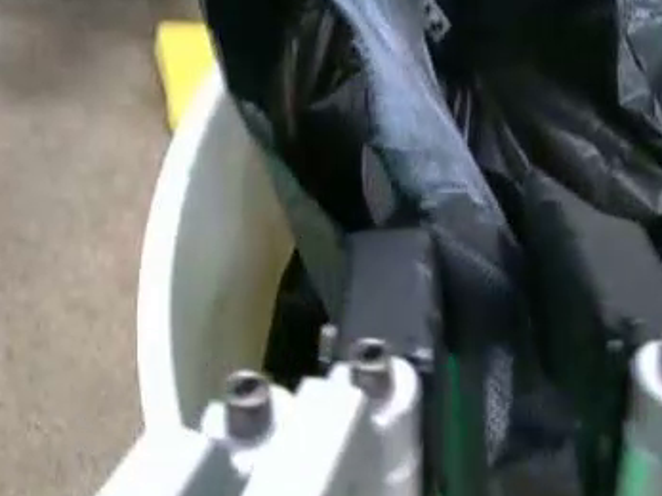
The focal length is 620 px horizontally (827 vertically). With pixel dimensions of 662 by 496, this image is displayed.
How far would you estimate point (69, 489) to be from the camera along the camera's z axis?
0.479 meters

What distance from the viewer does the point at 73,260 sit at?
22.41 inches

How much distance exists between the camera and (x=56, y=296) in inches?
21.60

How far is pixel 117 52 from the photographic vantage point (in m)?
0.693

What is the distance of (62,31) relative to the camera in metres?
0.683

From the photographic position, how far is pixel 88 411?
0.512m

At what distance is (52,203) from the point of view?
1.921ft

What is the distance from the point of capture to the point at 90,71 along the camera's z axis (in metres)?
0.670

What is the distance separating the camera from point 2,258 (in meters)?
0.546
